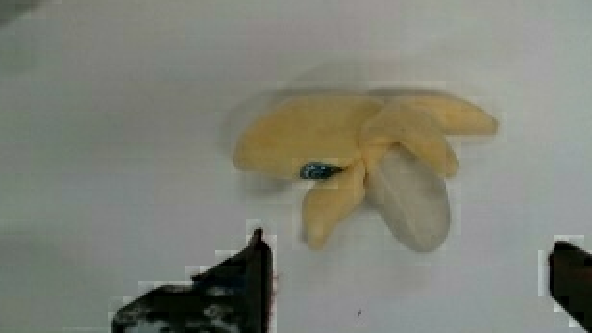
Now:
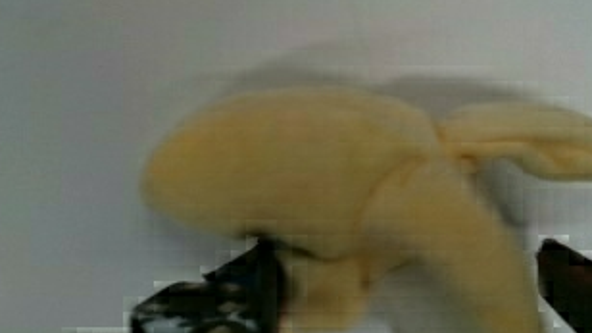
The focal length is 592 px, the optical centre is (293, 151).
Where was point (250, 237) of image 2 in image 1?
[249, 236]
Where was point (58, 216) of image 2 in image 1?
[146, 242]
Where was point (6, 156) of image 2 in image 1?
[112, 216]
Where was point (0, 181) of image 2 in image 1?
[112, 229]
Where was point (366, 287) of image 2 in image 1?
[314, 252]
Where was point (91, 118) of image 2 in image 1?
[154, 187]
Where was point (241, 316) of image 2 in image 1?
on the gripper
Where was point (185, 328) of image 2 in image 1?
on the gripper
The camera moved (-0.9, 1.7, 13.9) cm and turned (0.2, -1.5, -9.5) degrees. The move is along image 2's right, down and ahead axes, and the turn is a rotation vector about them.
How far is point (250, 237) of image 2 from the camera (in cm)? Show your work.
Same point in image 1: (249, 236)
Lens distortion: small
Corrected for the turn = (249, 236) rotated by (-0.2, 1.5, 9.5) degrees = (251, 231)
Disparity in y = 231 − 237 = -6 px, too small to triangulate
Depth ≈ 16.0 cm
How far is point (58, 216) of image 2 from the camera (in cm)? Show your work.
Same point in image 1: (146, 242)
Lens distortion: small
Corrected for the turn = (146, 242) rotated by (-0.2, 1.5, 9.5) degrees = (149, 219)
Disparity in x = 149 − 58 = 91 px
Pixels from centre = 149 − 293 = -144 px
Depth = (focal length × move right − pixels from centre × move ahead) / disparity = (592 × (-0.9) − (-144) × 13.9) / 91 = (-532.8 − (-2001.6)) / 91 = 1468.8 / 91 = 16.1 cm
